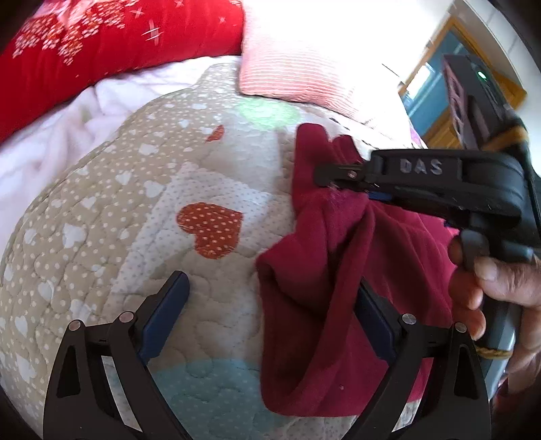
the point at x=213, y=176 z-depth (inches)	6.2
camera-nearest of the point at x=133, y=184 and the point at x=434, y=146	point at x=133, y=184
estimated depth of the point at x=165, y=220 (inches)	4.8
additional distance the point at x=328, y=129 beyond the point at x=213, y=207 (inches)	4.9
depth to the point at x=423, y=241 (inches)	6.5
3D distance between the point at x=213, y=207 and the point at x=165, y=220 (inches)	1.4
